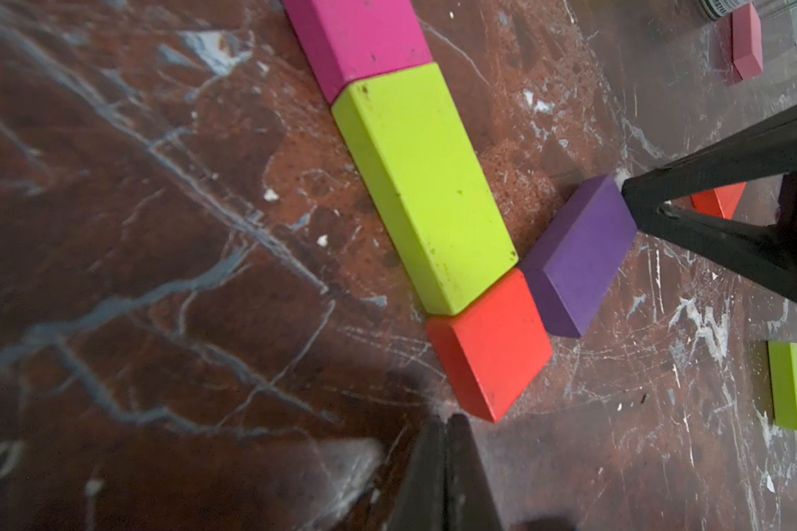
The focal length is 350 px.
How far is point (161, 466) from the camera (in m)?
0.07
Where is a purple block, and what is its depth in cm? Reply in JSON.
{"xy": [571, 264], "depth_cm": 12.1}
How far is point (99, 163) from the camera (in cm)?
6.6
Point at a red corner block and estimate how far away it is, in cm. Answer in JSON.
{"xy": [492, 346], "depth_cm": 9.7}
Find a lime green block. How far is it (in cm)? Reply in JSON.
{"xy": [395, 112], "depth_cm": 8.8}
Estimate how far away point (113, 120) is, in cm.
6.8
